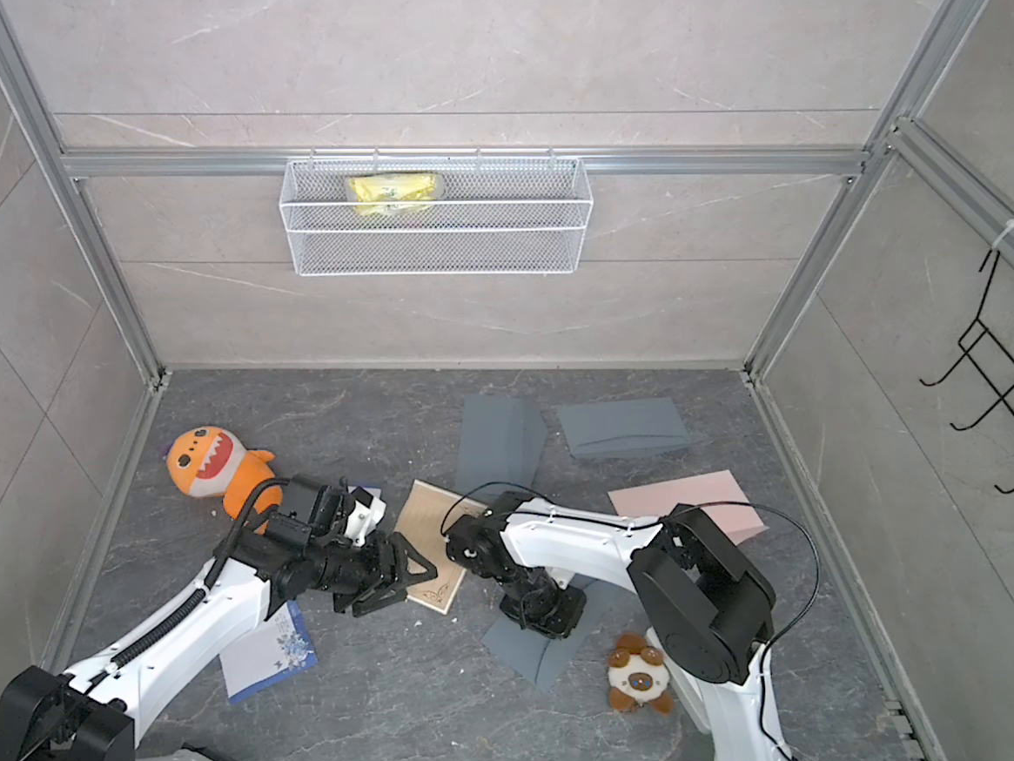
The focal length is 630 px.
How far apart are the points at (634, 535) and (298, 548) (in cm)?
33.5
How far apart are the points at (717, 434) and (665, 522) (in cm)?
65.2
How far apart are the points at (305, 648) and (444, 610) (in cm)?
20.1
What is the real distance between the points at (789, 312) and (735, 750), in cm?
81.8
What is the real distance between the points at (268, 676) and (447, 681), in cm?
24.2
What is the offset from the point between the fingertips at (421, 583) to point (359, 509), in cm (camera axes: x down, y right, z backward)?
-9.5, -7.8, 1.1
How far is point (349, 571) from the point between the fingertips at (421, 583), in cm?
12.5
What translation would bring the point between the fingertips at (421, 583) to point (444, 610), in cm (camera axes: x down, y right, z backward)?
6.8, 3.2, -11.5
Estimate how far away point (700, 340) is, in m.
1.235
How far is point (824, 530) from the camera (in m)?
1.065
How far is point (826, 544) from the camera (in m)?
1.045
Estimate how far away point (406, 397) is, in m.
1.189
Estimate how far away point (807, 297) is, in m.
1.115
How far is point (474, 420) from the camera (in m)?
1.146
